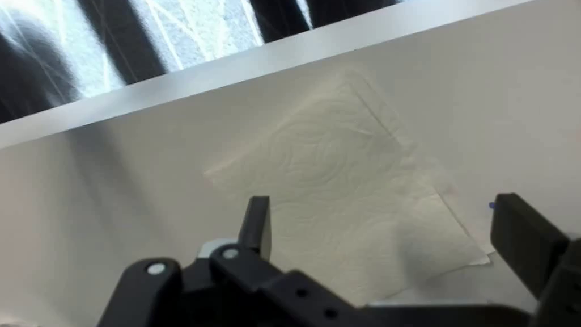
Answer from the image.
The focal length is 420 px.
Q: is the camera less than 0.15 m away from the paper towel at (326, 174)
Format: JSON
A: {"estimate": false}
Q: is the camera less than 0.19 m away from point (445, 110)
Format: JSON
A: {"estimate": false}
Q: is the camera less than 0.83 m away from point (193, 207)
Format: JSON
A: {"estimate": true}
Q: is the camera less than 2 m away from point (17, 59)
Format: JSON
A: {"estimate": true}
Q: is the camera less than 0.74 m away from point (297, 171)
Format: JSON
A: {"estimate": true}
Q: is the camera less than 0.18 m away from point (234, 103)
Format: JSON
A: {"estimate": false}
